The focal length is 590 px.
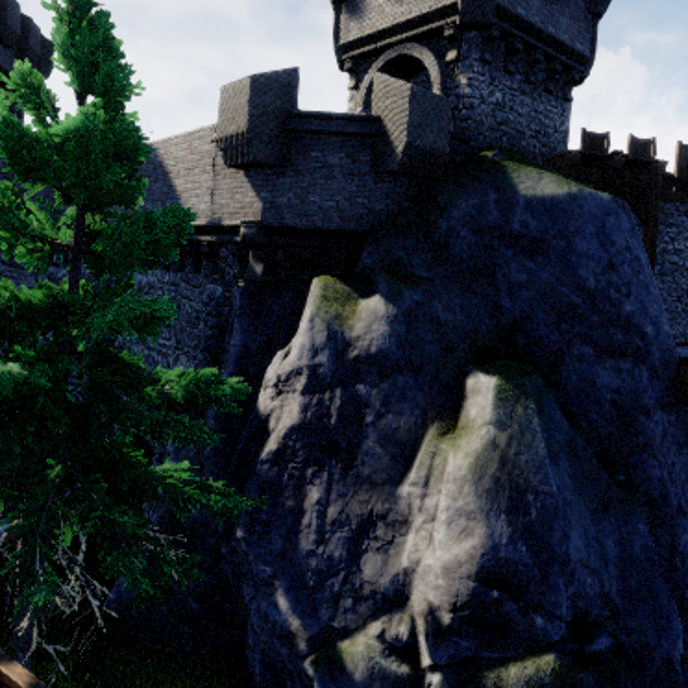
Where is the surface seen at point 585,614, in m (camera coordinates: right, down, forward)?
(3.66, 4.03, 9.15)

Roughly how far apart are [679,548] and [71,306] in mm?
11403

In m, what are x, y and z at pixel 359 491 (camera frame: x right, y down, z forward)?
(0.30, 2.46, 10.42)

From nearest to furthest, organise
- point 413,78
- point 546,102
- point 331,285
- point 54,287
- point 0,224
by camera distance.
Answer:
point 0,224, point 54,287, point 331,285, point 546,102, point 413,78

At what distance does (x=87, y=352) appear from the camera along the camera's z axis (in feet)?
30.9

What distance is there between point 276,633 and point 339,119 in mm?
9955

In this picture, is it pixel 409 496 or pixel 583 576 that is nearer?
pixel 583 576

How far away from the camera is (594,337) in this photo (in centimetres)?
1176

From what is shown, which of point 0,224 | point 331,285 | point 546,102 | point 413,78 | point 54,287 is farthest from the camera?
point 413,78

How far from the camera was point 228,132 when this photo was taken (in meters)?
12.8

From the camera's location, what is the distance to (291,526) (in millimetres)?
10526

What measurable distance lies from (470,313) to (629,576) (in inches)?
202

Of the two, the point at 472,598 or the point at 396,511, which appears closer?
the point at 472,598

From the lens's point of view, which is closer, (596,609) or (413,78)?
(596,609)

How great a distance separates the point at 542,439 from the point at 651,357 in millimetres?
4252

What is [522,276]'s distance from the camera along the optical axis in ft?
39.2

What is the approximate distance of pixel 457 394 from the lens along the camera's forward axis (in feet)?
35.3

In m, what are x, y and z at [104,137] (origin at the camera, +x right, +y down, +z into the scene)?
(-3.32, -2.90, 8.23)

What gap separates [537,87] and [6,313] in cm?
1435

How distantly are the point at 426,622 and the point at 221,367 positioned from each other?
7856mm

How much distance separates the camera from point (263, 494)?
1076 cm

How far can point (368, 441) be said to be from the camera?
10.6 m

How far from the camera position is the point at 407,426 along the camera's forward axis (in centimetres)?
1058
